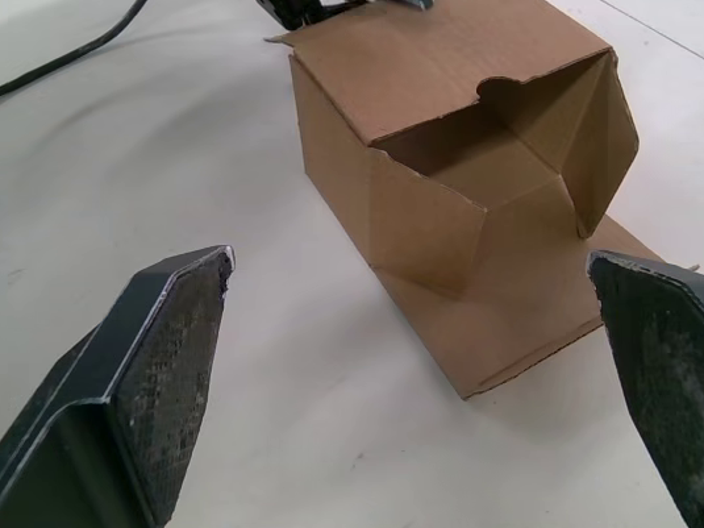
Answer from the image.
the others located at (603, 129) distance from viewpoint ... 20 cm
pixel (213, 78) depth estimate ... 29 cm
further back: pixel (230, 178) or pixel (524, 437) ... Pixel (230, 178)
